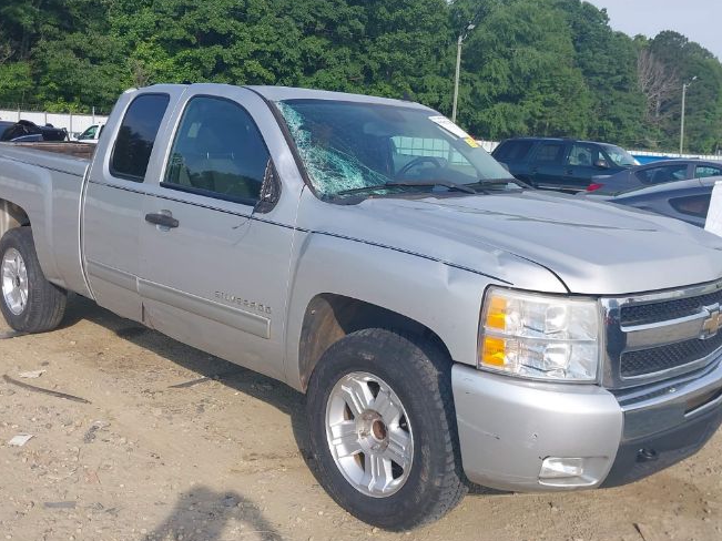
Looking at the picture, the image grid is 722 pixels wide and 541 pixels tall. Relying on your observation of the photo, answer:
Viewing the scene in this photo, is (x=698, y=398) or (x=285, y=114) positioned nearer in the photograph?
(x=698, y=398)

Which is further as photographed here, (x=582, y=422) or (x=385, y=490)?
(x=385, y=490)

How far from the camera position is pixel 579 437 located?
2932 mm

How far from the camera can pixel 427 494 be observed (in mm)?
3237

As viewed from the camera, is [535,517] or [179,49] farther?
[179,49]

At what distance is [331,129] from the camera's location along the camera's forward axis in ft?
14.0

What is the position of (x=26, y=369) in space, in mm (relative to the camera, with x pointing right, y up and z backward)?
(-2306, -682, -5535)

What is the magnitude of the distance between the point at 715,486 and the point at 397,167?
2354 mm

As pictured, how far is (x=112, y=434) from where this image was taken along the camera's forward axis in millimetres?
4501

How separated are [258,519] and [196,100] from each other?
2411mm

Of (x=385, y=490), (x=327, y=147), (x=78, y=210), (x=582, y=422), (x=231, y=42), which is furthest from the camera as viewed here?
(x=231, y=42)

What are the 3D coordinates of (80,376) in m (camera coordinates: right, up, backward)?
(-1.90, -0.71, -5.43)

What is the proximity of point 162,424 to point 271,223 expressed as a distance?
5.01 ft

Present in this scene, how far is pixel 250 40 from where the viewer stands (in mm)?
45452

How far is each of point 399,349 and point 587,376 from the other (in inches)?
30.2

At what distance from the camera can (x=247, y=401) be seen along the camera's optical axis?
5061 millimetres

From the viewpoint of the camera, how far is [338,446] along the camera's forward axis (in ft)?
12.0

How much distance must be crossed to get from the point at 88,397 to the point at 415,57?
49163 mm

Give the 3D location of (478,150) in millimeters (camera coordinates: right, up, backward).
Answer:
(736, 754, -4942)

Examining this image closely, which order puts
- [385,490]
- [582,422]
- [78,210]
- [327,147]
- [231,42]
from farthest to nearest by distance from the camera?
1. [231,42]
2. [78,210]
3. [327,147]
4. [385,490]
5. [582,422]

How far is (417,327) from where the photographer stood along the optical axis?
11.2ft

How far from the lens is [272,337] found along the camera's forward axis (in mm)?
3960

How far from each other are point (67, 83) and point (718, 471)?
156 ft
